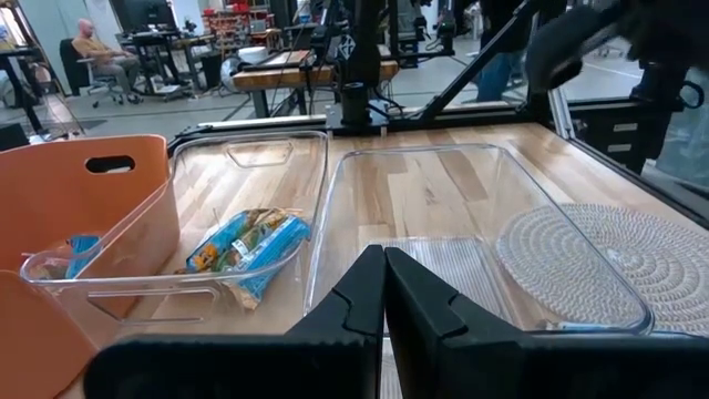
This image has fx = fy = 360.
Robot, how far forward along the tool axis is the woven coaster at (656, 251) from your fingertips? Report lengths in cm. Return JSON. -> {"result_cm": 21.3}
What lateral offset separates the woven coaster at (656, 251) from the gripper's fingertips? Report lengths in cm. Return JSON. Use signs: + is right. -> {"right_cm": 27.9}
